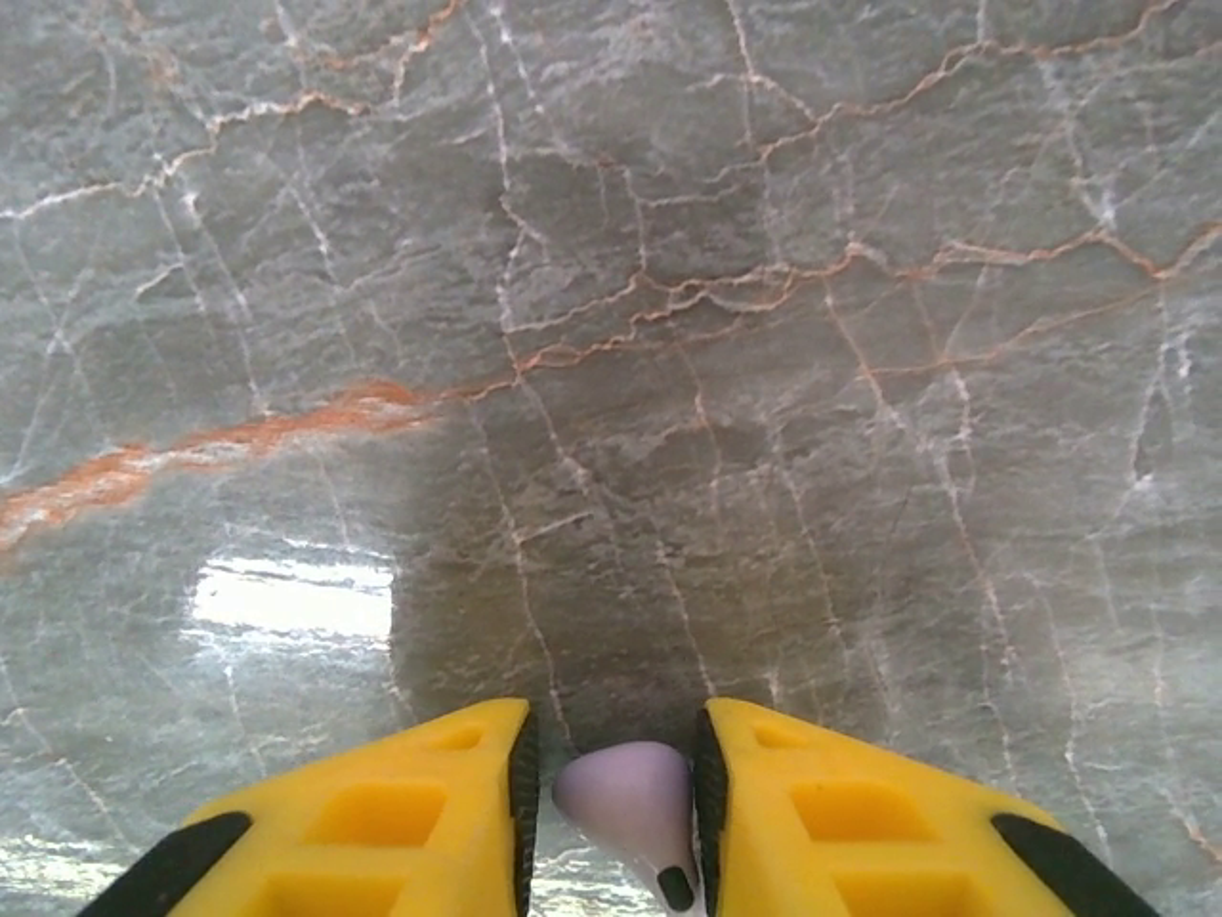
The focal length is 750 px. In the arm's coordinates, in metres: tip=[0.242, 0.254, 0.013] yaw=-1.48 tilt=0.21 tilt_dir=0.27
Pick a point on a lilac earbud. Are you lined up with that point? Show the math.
Lilac earbud: pixel (634, 801)
Going straight down, the gripper lands at: (621, 733)
Error right in the image ≈ 0.002 m
Error up in the image ≈ -0.004 m
Image right, in the arm's axes = (cos(yaw), sin(yaw)) = (cos(-1.48), sin(-1.48)) = (0.091, -0.996)
Image up, in the arm's axes = (-sin(yaw), cos(yaw)) = (0.996, 0.091)
Move = error right × image right + error up × image up = 0.002 × (0.091, -0.996) + (-0.004) × (0.996, 0.091) = (-0.004, -0.002) m
New position = tip + move = (0.242, 0.254) + (-0.004, -0.002) = (0.238, 0.252) m
Distance to move = √((-0.004)² + (-0.002)²) = 0.004 m
Lined up (within 0.02 m)? 0.004 < 0.02, so yes
